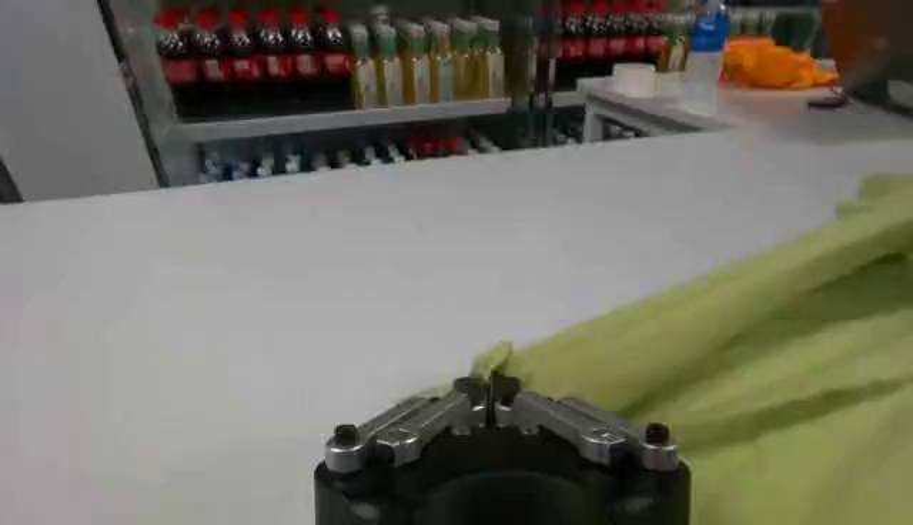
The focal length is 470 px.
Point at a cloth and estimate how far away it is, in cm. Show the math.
Pixel: (762, 64)
Edges: (779, 46), (779, 87)
Size in the image = 87 - 46 = 41 px
True size ≈ 9.1 cm
Distance = focal length · true size / size in the image = 470 · 9.1 / 41 = 104.3 cm
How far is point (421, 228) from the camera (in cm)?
44.1
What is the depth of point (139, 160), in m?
1.480
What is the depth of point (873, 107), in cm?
88.3
